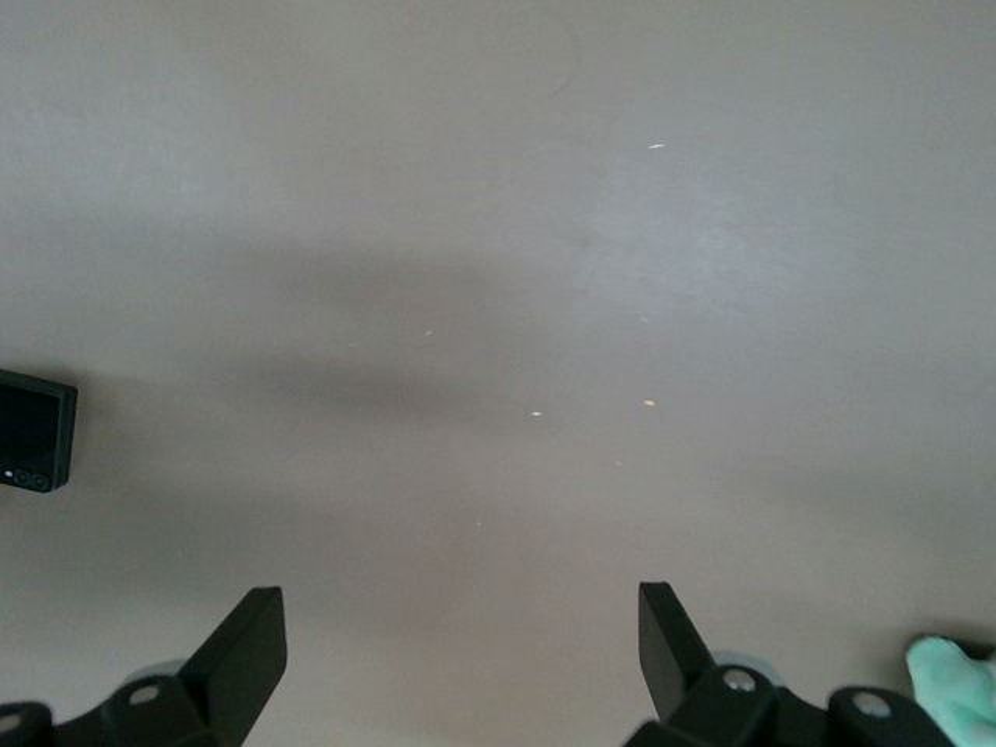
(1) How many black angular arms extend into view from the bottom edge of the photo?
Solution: There are two black angular arms.
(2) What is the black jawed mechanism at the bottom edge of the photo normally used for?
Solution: Grasping and holding objects
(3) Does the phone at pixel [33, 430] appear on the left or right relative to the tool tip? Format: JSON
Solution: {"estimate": "left"}
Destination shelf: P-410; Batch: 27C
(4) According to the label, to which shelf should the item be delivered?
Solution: Shelf P-410
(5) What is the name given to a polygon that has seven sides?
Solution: A heptagon
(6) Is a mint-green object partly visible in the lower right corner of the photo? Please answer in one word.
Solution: Yes
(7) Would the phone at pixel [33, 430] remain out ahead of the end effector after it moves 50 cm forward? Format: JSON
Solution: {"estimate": false}
